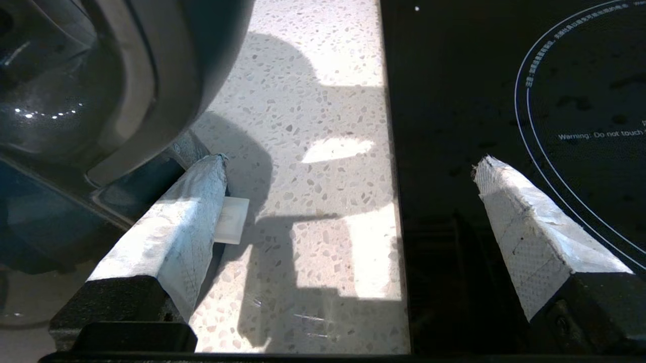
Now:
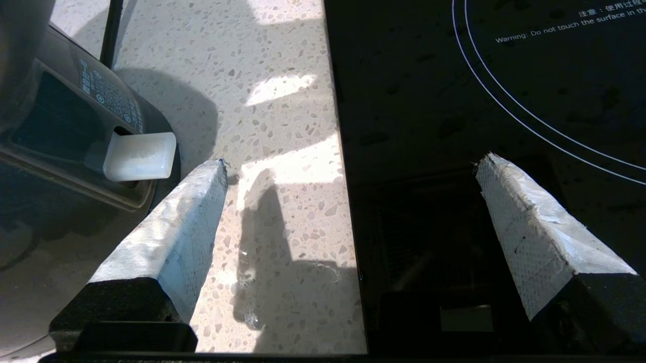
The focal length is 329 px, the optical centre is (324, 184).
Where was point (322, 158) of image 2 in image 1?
[377, 230]
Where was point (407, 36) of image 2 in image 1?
[470, 120]
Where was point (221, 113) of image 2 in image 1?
[275, 167]
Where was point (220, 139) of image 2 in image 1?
[273, 194]
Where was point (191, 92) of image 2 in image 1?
[246, 141]
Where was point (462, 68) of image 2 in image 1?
[524, 159]
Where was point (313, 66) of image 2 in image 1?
[371, 134]
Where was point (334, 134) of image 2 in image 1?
[390, 206]
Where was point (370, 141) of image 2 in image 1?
[430, 222]
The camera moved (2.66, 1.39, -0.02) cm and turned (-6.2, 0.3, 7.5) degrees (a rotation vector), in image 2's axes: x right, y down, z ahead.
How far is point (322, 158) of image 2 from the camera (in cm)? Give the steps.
Match in image 1: (377, 230)
Lens distortion: small
With the camera's turn undone = (377, 230) rotated by (6.2, -0.3, -7.5) degrees = (378, 187)
Shift in x = 378 − 322 = 56 px
Pixels from centre = 378 − 324 = 54 px
Depth = (focal length × move right − pixels from centre × move ahead) ÷ shift = (329 × 2.66 − 54 × (-0.02)) ÷ 56 = (875.14 − (-1.08)) ÷ 56 = 876.22 ÷ 56 = 15.6 cm
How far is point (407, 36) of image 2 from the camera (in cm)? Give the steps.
Match in image 1: (470, 120)
Lens distortion: small
With the camera's turn undone = (470, 120) rotated by (6.2, -0.3, -7.5) degrees = (460, 63)
Shift in x = 460 − 407 = 53 px
Pixels from centre = 460 − 324 = 136 px
Depth = (focal length × move right − pixels from centre × move ahead) ÷ shift = (329 × 2.66 − 136 × (-0.02)) ÷ 53 = (875.14 − (-2.72)) ÷ 53 = 877.86 ÷ 53 = 16.6 cm
